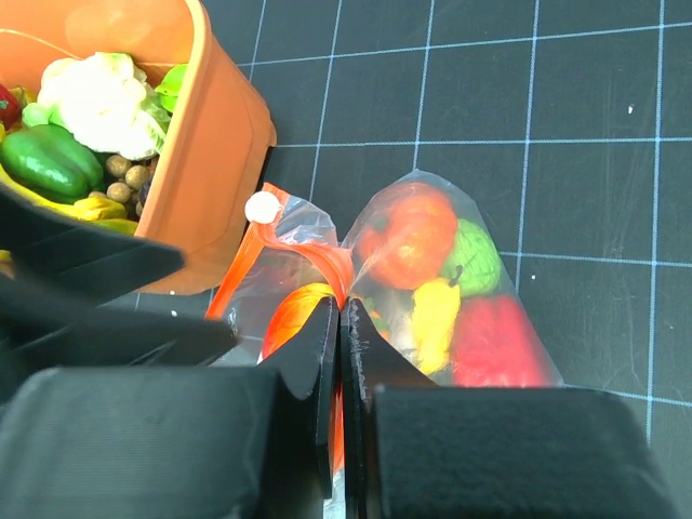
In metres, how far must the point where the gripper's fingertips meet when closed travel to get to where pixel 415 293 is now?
0.209

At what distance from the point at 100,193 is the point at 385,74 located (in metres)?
0.328

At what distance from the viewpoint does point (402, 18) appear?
1.513 feet

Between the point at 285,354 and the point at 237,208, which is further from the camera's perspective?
the point at 237,208

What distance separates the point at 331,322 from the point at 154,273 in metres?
0.174

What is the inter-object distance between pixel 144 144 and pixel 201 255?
16.6 cm

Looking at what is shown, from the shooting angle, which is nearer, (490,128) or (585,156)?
(585,156)

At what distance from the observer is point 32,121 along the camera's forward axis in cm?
44.7

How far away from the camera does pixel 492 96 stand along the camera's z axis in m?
0.414

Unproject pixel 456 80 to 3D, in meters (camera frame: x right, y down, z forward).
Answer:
(0.111, -0.182, 0.429)

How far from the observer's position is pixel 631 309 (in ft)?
1.133

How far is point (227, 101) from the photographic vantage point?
0.371m

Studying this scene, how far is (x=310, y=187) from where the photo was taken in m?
0.461

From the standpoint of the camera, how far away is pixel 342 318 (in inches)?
5.10

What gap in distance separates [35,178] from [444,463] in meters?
0.498

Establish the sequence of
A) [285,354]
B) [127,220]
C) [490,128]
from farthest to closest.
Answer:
[127,220] → [490,128] → [285,354]

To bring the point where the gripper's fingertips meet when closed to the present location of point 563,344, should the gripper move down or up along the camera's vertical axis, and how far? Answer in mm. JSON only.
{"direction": "down", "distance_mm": 54}

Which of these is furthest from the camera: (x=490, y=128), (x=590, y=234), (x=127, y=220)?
(x=127, y=220)

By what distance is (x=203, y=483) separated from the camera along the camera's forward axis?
0.034 m

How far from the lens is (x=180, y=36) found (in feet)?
1.376

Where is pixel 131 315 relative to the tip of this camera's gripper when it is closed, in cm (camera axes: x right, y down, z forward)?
(-8.4, 0.5, 2.0)

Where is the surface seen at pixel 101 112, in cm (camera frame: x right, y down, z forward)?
(-25.4, -15.0, 43.2)

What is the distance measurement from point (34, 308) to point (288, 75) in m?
0.431

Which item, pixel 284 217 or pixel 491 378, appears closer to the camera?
pixel 284 217

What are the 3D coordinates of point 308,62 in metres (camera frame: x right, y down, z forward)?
(-0.045, -0.229, 0.491)

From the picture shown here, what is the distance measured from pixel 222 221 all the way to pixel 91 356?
0.254 metres

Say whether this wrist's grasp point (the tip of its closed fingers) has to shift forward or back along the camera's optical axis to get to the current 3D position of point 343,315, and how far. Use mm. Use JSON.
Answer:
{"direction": "back", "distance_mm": 18}
